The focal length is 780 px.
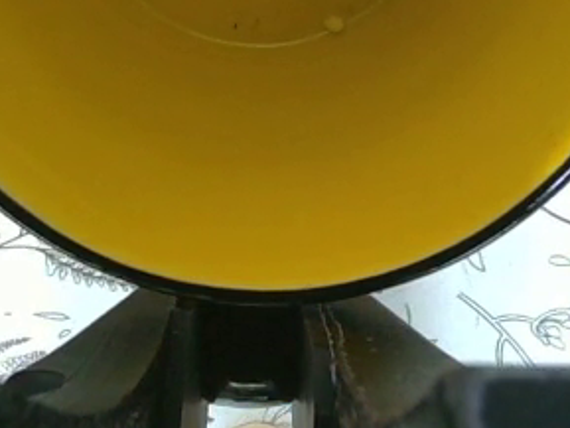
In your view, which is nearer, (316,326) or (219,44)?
(316,326)

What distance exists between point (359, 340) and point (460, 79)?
4.1cm

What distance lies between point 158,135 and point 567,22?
55mm

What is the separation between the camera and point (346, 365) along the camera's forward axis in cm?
8.1

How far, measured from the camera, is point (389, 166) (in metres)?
0.101

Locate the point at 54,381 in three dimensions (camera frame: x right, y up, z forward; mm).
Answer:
(-22, -16, 75)

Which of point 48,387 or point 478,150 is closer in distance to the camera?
point 48,387

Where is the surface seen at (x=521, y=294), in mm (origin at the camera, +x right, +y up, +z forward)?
(65, -22, 219)

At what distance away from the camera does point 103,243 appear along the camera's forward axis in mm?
87

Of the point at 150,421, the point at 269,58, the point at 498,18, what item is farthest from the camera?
the point at 269,58

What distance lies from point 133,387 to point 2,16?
0.174 feet

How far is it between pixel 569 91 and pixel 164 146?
52 mm

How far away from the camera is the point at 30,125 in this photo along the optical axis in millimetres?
91

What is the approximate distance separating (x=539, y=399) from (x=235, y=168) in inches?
2.89

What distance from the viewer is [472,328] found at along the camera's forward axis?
22.2 cm

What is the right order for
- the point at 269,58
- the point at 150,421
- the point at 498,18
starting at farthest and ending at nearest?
the point at 269,58
the point at 498,18
the point at 150,421

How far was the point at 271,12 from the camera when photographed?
0.488 feet

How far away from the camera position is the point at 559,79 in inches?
3.57

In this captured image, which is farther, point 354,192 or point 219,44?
point 219,44

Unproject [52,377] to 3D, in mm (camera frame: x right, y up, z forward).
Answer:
(-23, -16, 76)

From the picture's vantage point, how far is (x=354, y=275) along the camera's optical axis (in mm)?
88

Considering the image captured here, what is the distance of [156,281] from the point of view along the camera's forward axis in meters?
0.088
